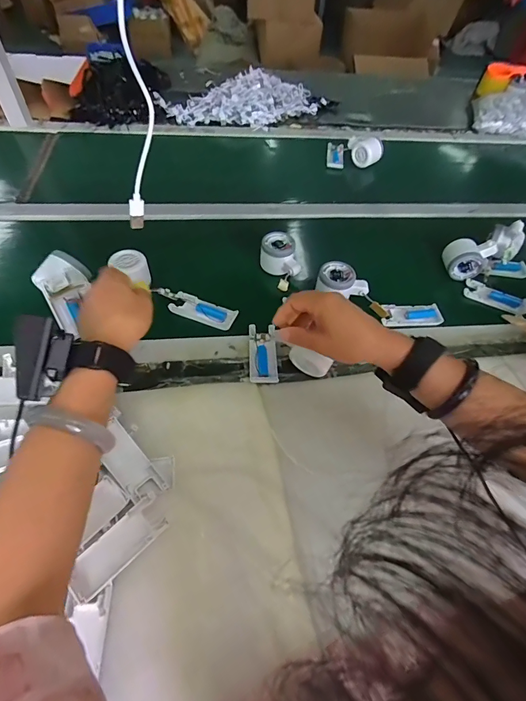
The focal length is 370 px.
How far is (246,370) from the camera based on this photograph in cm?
51.7

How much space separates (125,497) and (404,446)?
1.061 ft

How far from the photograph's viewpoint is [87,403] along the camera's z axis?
299mm

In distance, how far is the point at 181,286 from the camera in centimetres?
85.7

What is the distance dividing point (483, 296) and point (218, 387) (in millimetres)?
488

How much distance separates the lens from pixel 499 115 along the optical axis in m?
0.979

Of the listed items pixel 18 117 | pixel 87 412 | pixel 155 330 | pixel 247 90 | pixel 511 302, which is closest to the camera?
pixel 87 412

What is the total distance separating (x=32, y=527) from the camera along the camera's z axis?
244 millimetres

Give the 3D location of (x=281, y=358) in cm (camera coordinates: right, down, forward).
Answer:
(2.7, 1.2, 53.4)

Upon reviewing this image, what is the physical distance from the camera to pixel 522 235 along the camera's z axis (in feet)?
2.159

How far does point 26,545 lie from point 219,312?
393 millimetres

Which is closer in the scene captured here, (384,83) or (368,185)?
(368,185)

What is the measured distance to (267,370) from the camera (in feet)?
1.655

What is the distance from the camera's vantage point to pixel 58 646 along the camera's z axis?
20.7cm

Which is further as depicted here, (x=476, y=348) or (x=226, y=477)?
(x=476, y=348)

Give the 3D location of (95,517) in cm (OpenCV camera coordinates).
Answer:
(-17.3, 17.3, 37.9)

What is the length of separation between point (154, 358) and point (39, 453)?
25.5 cm

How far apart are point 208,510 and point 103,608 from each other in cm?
12.6

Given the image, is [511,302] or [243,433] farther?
[511,302]

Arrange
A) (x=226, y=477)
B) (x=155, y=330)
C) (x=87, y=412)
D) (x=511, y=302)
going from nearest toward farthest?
(x=87, y=412) → (x=226, y=477) → (x=155, y=330) → (x=511, y=302)

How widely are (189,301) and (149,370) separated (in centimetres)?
13.4

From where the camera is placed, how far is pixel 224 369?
520mm

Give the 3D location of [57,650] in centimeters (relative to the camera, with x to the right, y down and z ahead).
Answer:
(-11.5, 16.8, 20.5)
